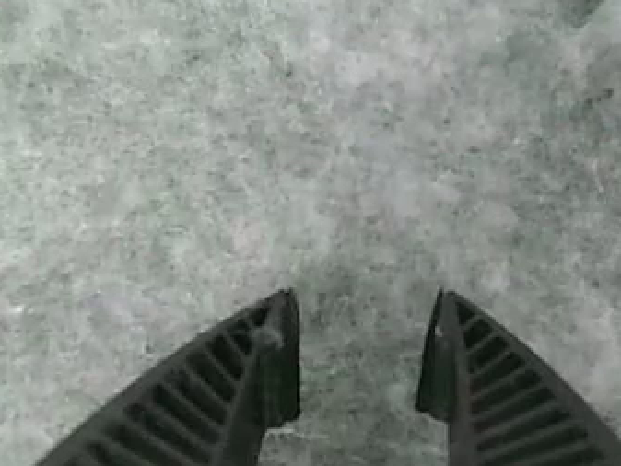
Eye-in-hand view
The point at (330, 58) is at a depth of 13.8 cm.
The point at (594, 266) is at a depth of 13.9 cm.
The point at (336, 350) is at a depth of 13.5 cm.
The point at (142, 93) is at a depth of 13.6 cm.
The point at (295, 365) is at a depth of 12.1 cm.
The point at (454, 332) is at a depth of 11.7 cm.
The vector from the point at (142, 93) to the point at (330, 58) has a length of 3.1 cm.
